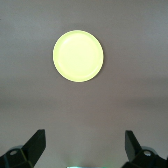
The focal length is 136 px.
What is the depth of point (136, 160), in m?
0.096
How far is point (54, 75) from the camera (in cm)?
52.6
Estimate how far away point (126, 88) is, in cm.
52.6
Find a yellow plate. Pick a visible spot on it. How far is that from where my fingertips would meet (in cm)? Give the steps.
Where the fingertips would meet: pixel (86, 133), depth ~ 16.4 cm
Yellow plate: pixel (78, 56), depth ~ 50.2 cm
Forward = object depth - fingertip depth = 50.2 - 16.4 = 33.8 cm
Right of the fingertips ~ -5.4 cm
Down from the fingertips ~ -16.4 cm
Distance = sqrt(forward**2 + right**2 + down**2) = sqrt(33.8**2 + (-5.4)**2 + (-16.4)**2) = 38.0 cm
